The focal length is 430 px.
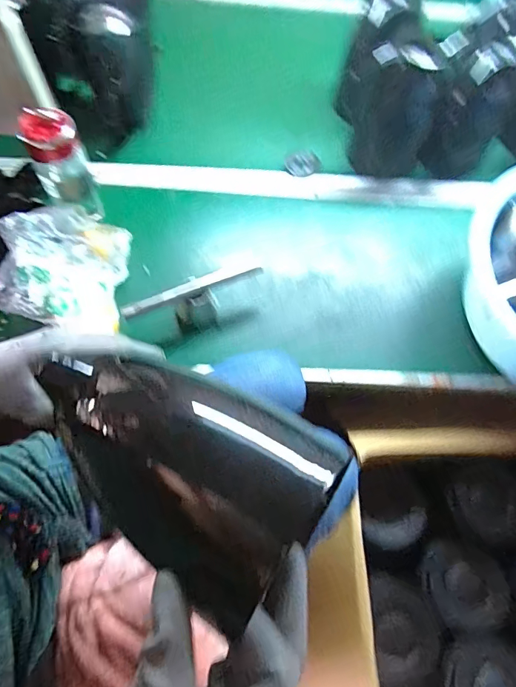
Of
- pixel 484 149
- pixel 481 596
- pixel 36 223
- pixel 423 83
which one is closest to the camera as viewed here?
pixel 36 223

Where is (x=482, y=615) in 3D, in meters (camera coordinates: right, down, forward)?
(0.308, 0.374, 0.586)

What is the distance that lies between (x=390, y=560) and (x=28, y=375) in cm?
55.3

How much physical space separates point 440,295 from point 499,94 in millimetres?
330

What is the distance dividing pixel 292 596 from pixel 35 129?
1.941ft

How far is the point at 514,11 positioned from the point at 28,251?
86.9 centimetres

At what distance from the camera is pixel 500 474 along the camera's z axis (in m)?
0.664

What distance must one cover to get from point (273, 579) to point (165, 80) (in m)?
0.923

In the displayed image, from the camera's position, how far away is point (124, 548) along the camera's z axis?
18.51 inches

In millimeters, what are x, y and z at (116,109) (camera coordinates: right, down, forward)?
(-274, -454, 830)

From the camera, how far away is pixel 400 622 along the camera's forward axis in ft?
1.952

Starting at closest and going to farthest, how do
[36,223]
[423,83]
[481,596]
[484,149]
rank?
[36,223]
[481,596]
[423,83]
[484,149]

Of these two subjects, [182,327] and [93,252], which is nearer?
[93,252]

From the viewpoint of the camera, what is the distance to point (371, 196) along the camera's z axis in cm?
75.5

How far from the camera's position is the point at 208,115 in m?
0.986

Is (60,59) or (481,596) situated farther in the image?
(60,59)

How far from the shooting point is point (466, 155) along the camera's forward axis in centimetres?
77.3

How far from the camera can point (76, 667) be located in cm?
37.8

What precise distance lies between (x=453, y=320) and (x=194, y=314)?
0.423m

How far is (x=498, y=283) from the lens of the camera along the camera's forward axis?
1.989ft

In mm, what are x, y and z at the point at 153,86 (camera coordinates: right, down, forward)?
(-194, -480, 796)

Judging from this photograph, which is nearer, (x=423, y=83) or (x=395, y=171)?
(x=423, y=83)

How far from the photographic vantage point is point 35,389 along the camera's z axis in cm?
33.0
